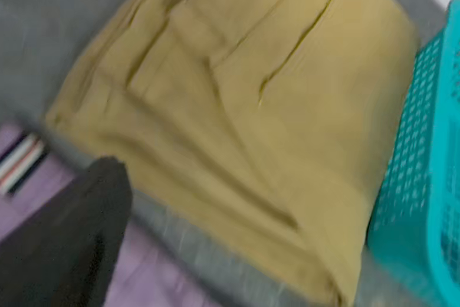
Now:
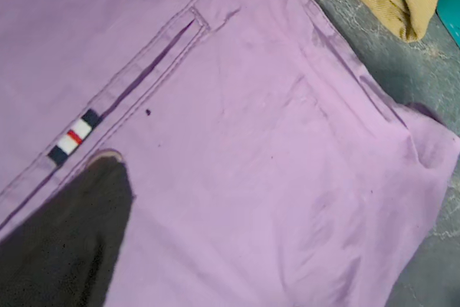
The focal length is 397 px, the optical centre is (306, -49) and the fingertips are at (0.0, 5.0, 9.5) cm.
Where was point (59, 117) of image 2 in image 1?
out of view
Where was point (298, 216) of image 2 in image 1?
out of view
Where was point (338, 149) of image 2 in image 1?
out of view
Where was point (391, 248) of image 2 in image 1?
out of view
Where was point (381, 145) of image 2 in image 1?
out of view
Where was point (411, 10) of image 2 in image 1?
[333, 277]
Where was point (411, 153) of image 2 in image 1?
out of view
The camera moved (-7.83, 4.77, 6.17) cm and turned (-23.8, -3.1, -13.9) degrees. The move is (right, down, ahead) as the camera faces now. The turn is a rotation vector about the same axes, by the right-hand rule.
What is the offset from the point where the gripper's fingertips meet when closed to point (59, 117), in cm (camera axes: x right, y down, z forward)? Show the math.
Same point in image 1: out of view, so can't triangulate
Estimated depth ≈ 17.5 cm
Right of the camera ≈ -10.9 cm
Down from the camera ≈ 6.9 cm
From the fingertips = (right, down, depth) - fingertips = (-10.9, 6.9, 17.5) - (0.0, 5.0, 9.5) = (-10.9, 1.9, 8.0) cm
Would the fingertips close on that exact spot? no
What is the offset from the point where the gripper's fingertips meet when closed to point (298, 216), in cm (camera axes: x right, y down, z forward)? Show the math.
Same point in image 1: out of view, so can't triangulate
Estimated depth ≈ 23.7 cm
Right of the camera ≈ -0.5 cm
Down from the camera ≈ 14.8 cm
From the fingertips = (right, down, depth) - fingertips = (-0.5, 14.8, 23.7) - (0.0, 5.0, 9.5) = (-0.5, 9.8, 14.2) cm
Would the fingertips close on that exact spot? no
